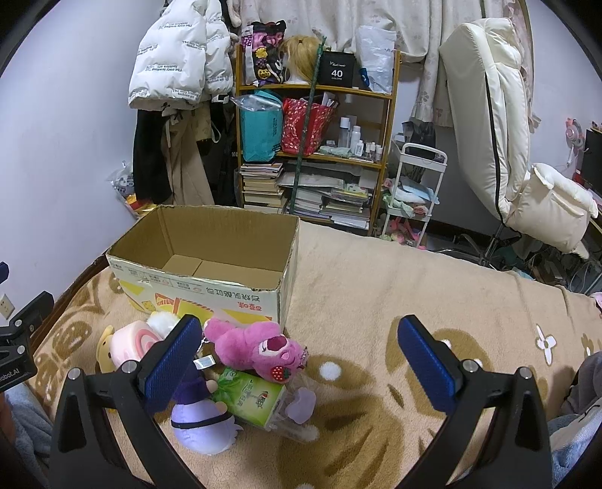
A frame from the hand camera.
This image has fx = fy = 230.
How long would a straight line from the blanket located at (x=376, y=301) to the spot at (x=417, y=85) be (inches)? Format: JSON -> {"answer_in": 46.1}
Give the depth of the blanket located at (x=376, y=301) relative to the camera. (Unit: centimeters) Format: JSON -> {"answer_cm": 35.2}
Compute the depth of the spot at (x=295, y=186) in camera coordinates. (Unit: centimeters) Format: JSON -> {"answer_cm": 96.8}
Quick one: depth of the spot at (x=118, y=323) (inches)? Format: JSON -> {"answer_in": 10.9}
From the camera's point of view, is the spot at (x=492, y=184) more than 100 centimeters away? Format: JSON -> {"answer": false}
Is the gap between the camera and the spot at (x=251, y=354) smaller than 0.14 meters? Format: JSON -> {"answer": false}
